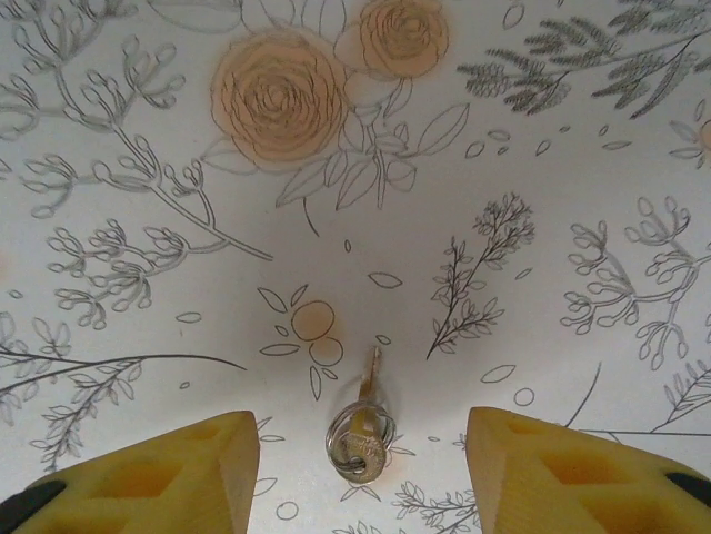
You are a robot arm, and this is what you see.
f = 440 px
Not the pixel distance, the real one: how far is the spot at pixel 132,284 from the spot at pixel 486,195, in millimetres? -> 107 mm
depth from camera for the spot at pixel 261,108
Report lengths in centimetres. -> 12.5 cm
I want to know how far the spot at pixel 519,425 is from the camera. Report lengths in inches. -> 3.2 in
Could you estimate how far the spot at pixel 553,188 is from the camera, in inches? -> 5.2 in
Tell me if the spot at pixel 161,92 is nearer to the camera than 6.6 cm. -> no
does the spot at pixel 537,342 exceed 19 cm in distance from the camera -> no
